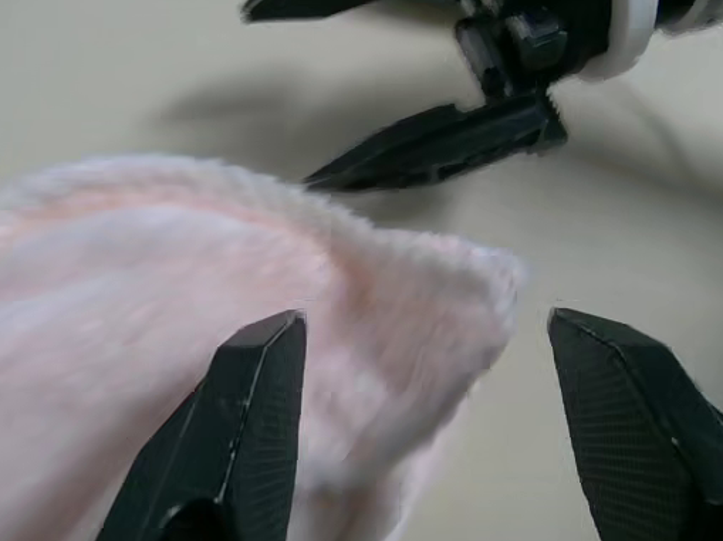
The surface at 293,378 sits 3.6 inches from the camera.
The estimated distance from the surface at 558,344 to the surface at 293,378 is 1.9 inches.
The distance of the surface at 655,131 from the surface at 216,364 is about 11.3 inches.
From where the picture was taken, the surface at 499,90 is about 7.4 inches away.
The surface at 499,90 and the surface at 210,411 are 6.1 inches apart.
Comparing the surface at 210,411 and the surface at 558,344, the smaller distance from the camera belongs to the surface at 210,411.
